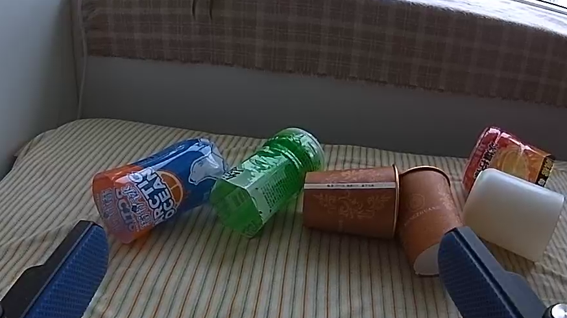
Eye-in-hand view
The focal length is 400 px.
The green bottle measures 5.4 centimetres across.
Measured along its longest side, the green bottle is about 12.6 centimetres.
